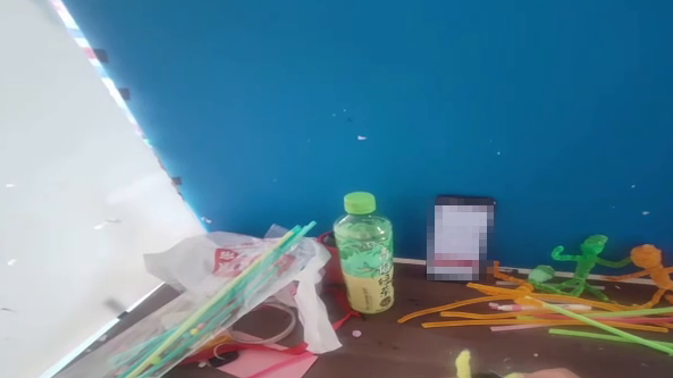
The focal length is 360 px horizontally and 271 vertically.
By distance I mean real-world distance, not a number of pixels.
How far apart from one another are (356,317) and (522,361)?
213 millimetres

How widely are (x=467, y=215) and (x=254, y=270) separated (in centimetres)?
27.9

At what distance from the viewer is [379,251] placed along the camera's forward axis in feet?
1.226

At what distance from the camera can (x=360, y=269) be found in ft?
1.264

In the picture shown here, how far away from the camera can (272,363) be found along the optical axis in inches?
14.63

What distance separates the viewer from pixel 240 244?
1.760 feet

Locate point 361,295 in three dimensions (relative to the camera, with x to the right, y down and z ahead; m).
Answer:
(0.027, 0.168, 0.417)

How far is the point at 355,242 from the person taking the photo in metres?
0.368

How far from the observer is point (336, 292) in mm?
470

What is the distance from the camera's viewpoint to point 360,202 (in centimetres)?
36.3

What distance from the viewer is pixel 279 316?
0.451m

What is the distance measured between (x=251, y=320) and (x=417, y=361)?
229mm

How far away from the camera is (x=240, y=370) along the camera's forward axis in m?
0.368

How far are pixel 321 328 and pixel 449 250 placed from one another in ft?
0.706

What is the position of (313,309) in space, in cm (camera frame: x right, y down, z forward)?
(-2.8, 16.5, 36.1)

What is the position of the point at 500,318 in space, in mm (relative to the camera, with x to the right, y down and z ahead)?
(202, 207, 392)
